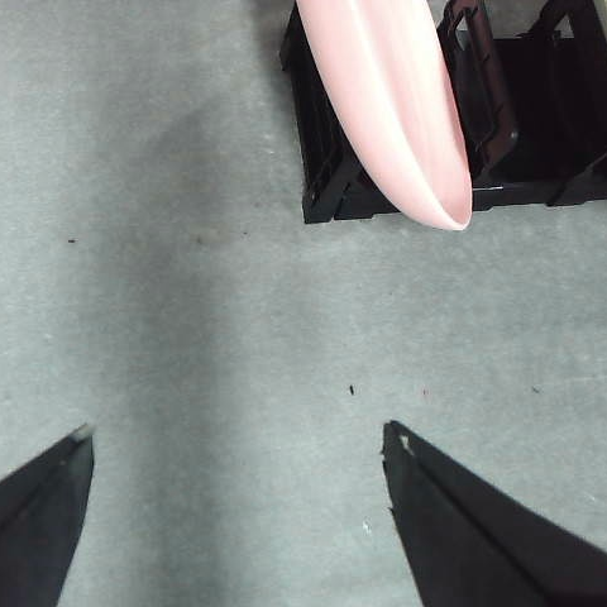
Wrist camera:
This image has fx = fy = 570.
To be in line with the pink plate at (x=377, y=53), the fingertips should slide 5.2 cm right.
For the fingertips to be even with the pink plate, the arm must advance 13.8 cm.
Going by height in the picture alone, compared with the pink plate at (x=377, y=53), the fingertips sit lower.
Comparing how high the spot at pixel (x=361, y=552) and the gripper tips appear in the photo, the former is lower.
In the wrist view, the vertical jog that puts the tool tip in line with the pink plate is 8.4 cm up.
